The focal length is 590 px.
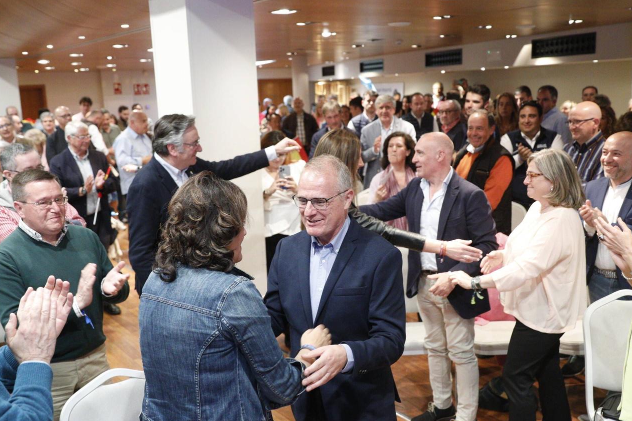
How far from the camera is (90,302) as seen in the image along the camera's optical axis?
2.27 meters

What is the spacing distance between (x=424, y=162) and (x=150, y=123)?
14828mm

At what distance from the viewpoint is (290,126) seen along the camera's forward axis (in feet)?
31.3

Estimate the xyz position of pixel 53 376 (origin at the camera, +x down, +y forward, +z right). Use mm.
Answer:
(708, 2511, -1119)

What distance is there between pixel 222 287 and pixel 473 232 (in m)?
2.04

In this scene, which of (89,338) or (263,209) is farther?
(263,209)

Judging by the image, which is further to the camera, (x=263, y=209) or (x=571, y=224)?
(x=263, y=209)

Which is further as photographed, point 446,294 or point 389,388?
point 446,294

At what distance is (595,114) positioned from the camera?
4.84 metres

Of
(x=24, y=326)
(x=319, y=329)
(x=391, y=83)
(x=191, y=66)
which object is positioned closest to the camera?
(x=24, y=326)

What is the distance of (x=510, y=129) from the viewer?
22.1 feet

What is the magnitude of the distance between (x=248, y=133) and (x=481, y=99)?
273cm

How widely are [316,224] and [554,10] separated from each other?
844 centimetres

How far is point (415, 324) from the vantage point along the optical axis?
13.2 ft

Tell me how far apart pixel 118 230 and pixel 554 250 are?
24.4ft

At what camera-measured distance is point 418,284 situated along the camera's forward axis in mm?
3558

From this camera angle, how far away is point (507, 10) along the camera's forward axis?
874 cm

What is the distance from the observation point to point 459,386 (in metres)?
3.48

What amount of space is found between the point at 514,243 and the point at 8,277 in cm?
241

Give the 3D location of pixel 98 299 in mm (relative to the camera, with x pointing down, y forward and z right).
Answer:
(404, 2673, -988)

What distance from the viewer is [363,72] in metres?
19.8

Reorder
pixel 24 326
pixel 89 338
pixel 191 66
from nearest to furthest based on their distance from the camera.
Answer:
pixel 24 326 < pixel 89 338 < pixel 191 66

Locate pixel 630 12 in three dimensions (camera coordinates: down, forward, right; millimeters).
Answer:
(-3209, 9661, 5091)
